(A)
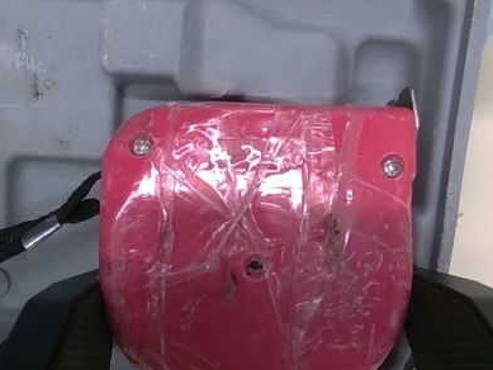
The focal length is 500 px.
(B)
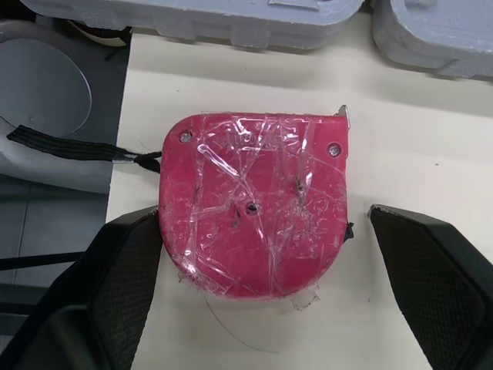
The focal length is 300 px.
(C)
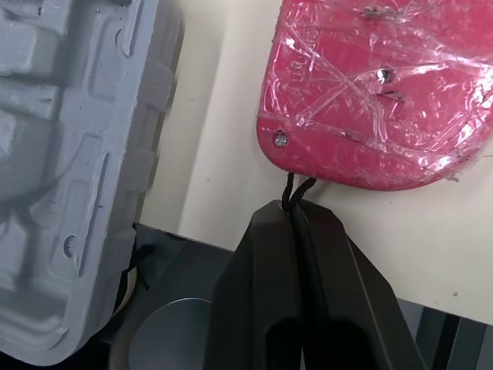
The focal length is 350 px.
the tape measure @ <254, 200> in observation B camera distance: 9 cm
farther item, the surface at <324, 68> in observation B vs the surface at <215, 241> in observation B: the surface at <324, 68> in observation B
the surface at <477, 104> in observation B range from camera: 11 cm
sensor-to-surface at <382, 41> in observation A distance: 10 cm
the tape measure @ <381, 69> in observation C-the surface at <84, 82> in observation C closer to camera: the tape measure @ <381, 69> in observation C
